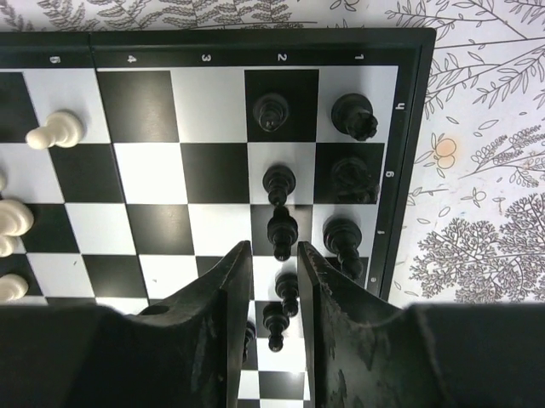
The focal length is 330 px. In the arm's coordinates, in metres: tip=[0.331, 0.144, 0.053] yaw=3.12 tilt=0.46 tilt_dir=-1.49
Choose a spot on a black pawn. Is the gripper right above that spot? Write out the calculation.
Black pawn: at (286, 288)
Where the gripper would land: (273, 241)
Offset right in the picture ≈ 0.006 m
Offset up in the picture ≈ -0.036 m
Picture right, in the arm's axes = (cos(yaw), sin(yaw)) = (cos(3.12), sin(3.12)) = (-1.000, 0.022)
Picture up, in the arm's axes = (-sin(yaw), cos(yaw)) = (-0.022, -1.000)
Move = offset right * picture right + offset up * picture up = 0.006 * (-1.000, 0.022) + (-0.036) * (-0.022, -1.000) = (-0.005, 0.036) m
Goal = tip + move = (0.331, 0.144) + (-0.005, 0.036) = (0.326, 0.180) m
Distance to move = sqrt((-0.005)^2 + 0.036^2) = 0.036 m
Lined up (within 0.02 m)? 0.036 >= 0.02, so no
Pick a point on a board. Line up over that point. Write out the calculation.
Board: at (140, 204)
Where the gripper would land: (273, 241)
Offset right in the picture ≈ -0.068 m
Offset up in the picture ≈ 0.012 m
Picture right, in the arm's axes = (cos(yaw), sin(yaw)) = (cos(3.12), sin(3.12)) = (-1.000, 0.022)
Picture up, in the arm's axes = (-sin(yaw), cos(yaw)) = (-0.022, -1.000)
Move = offset right * picture right + offset up * picture up = -0.068 * (-1.000, 0.022) + 0.012 * (-0.022, -1.000) = (0.068, -0.013) m
Goal = tip + move = (0.331, 0.144) + (0.068, -0.013) = (0.399, 0.131) m
Distance to move = sqrt(0.068^2 + (-0.013)^2) = 0.069 m
Lined up before moving (within 0.02 m)? 0.069 >= 0.02, so no
